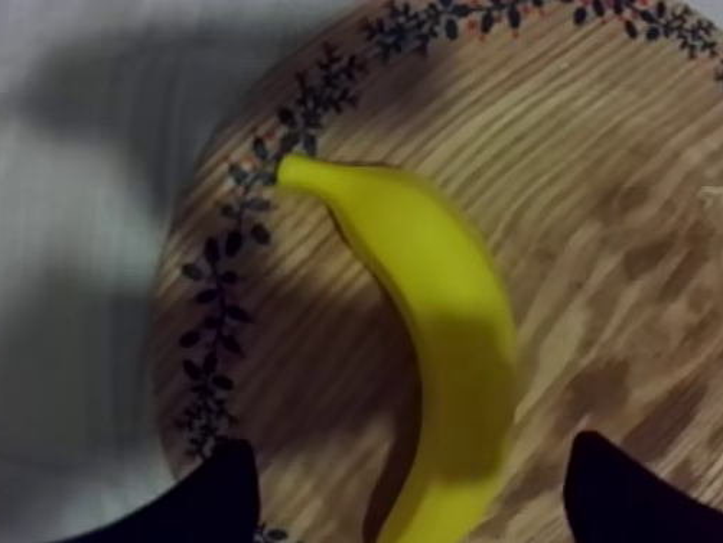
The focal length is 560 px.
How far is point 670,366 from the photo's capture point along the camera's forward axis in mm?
212

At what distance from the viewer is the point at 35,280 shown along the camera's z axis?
8.11 inches

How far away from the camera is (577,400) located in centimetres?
21.2

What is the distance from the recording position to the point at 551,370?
0.210 m

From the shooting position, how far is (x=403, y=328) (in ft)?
0.668

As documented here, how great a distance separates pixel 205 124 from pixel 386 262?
8.7cm

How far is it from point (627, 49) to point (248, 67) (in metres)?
0.151

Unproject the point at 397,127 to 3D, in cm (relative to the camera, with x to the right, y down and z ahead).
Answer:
(1.3, -5.2, 19.7)

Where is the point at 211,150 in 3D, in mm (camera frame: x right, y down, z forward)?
(-54, -43, 192)

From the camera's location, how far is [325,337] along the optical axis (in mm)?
202

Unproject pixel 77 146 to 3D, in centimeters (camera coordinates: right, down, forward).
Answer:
(-11.6, -5.0, 20.2)

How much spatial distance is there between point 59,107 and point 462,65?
16.1 cm

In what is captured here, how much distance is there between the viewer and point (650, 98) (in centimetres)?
20.0

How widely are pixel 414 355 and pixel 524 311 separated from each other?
0.046 m

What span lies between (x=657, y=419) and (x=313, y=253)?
0.534ft

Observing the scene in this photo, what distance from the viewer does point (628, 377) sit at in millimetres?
212

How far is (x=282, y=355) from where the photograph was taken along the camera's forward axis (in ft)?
0.661

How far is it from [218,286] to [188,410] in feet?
0.161
